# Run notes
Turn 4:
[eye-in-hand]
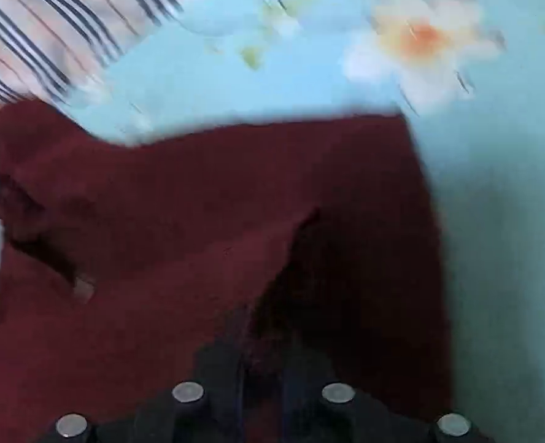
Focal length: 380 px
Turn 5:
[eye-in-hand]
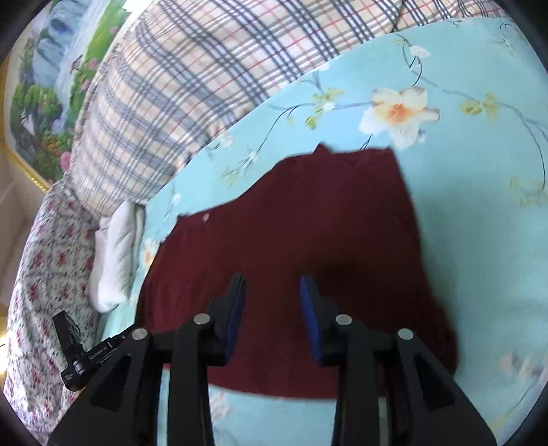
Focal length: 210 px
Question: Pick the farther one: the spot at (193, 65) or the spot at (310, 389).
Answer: the spot at (193, 65)

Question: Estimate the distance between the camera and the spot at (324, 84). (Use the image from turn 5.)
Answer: 10.8 inches

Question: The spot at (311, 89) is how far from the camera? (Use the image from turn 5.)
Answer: 11.4 inches

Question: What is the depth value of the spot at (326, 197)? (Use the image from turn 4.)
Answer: 6.6 inches

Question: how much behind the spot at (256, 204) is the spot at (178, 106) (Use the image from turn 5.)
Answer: 3.4 inches

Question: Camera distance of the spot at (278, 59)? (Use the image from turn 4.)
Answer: 10.3 inches

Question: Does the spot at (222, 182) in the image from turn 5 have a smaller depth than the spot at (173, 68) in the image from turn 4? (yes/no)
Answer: no

